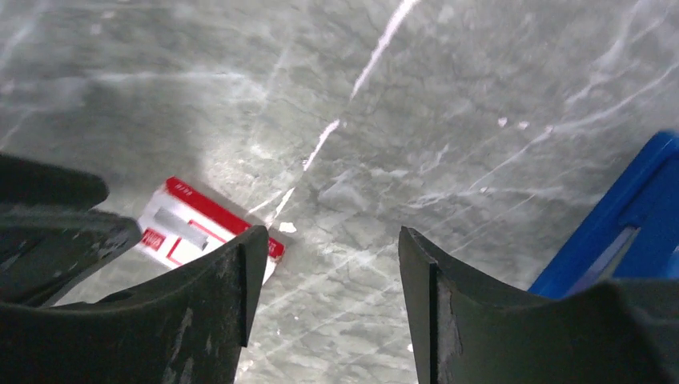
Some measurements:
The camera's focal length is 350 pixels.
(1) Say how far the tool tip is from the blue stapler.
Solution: Around 156 millimeters.
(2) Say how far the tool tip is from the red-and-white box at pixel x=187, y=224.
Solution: Around 74 millimeters.
